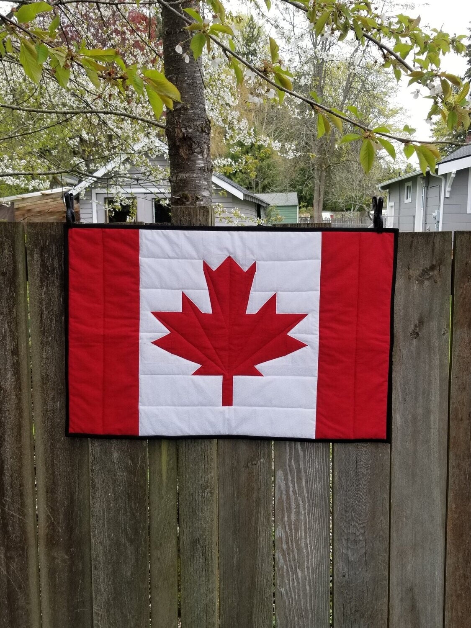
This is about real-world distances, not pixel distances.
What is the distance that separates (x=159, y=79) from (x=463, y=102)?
45.0 inches

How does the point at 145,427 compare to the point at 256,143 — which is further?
the point at 256,143

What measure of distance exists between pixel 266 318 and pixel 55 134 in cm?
500

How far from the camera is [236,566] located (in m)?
1.78

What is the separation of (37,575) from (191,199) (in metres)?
1.74

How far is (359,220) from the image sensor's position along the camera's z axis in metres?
25.9

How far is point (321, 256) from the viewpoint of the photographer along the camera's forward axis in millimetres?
1662

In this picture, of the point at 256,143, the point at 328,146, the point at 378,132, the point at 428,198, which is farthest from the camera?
the point at 328,146

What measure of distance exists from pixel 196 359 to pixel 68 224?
25.1 inches

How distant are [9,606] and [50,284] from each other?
47.7 inches

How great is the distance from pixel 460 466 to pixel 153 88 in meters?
1.59

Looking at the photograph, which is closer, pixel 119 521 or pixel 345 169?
pixel 119 521

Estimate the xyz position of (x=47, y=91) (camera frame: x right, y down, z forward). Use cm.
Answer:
(-225, -267, 582)

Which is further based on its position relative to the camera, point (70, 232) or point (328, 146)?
point (328, 146)

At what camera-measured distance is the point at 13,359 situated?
1.73 m

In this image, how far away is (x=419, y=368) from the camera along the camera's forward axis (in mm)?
1702

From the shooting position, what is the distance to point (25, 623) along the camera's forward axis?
1812 millimetres

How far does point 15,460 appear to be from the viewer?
1.76 m

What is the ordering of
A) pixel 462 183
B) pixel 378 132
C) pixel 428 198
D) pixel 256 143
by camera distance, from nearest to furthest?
1. pixel 378 132
2. pixel 256 143
3. pixel 462 183
4. pixel 428 198

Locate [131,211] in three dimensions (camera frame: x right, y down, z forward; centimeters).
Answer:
(-138, -136, 640)

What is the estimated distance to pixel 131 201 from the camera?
21.5 feet

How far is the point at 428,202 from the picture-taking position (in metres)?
16.2

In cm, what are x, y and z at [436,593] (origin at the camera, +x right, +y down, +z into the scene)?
(73, 101, 175)
